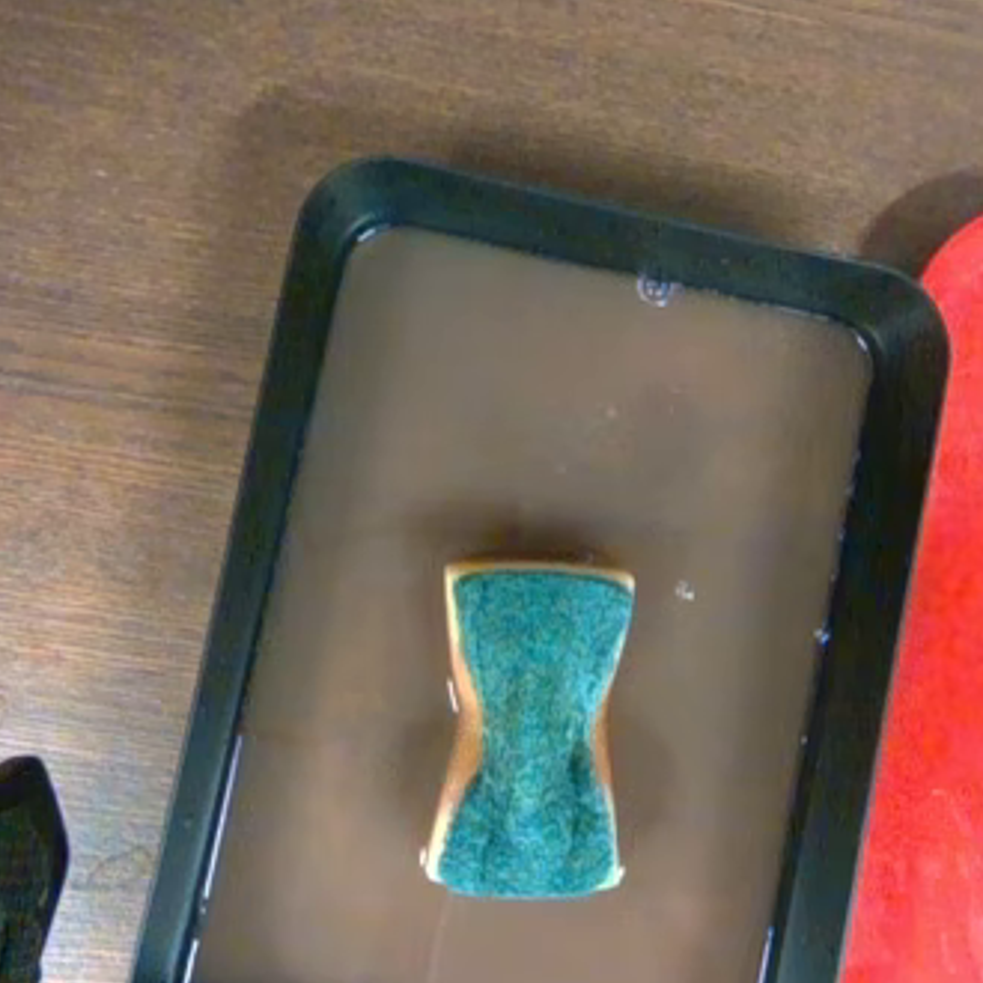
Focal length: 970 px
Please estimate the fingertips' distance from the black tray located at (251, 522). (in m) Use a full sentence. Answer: The gap from the gripper tips to the black tray is around 0.195 m.
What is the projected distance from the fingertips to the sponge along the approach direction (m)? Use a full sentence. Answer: Along where the gripper points, the separation between its tips and the sponge is 0.139 m.
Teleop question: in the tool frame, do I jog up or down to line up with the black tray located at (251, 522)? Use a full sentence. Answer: In the gripper frame, the vertical direction toward the black tray located at (251, 522) is down.
